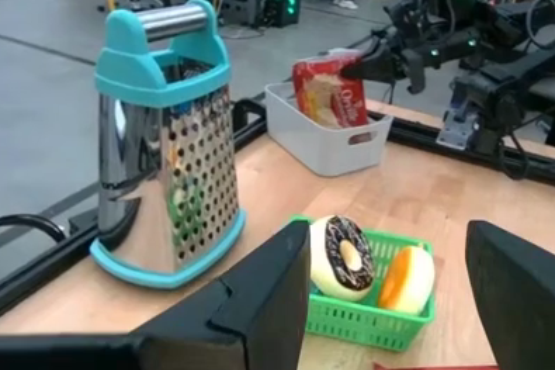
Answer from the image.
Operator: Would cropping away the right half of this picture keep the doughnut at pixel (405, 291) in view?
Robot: no
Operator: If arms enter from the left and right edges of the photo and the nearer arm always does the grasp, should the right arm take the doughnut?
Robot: yes
